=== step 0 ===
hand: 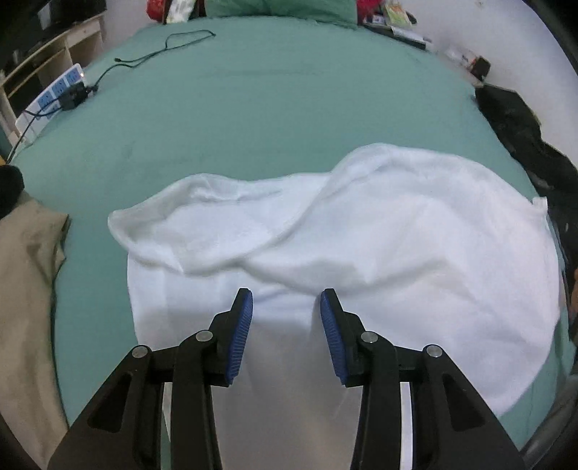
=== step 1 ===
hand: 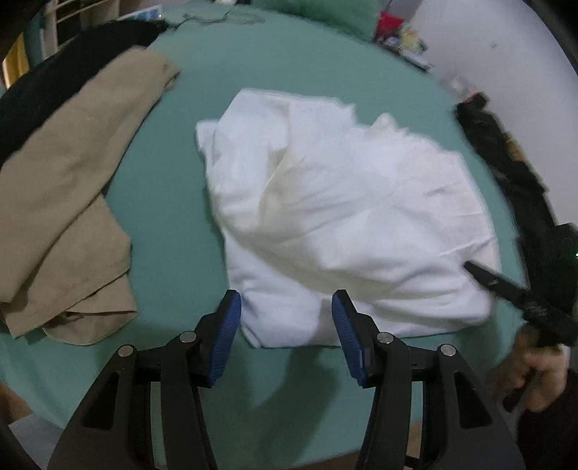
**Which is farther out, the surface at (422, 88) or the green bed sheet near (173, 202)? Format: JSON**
{"value": "surface at (422, 88)"}

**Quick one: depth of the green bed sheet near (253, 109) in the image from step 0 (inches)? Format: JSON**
{"value_in": 8.7}

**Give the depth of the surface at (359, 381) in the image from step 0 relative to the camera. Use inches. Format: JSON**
{"value_in": 2.5}

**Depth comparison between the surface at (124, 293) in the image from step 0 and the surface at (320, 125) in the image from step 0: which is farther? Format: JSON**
{"value": "surface at (320, 125) in the image from step 0"}

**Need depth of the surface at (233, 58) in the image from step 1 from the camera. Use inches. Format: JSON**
{"value_in": 10.6}

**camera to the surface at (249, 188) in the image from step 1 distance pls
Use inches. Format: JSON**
{"value_in": 5.5}

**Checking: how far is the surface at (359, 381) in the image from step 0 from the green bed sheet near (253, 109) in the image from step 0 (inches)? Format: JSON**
{"value_in": 10.2}

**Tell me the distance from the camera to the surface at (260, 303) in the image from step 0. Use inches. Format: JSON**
{"value_in": 5.1}

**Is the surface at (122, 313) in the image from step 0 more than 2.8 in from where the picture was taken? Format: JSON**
{"value": true}

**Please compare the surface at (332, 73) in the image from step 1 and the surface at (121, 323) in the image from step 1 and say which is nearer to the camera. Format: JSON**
{"value": "surface at (121, 323) in the image from step 1"}

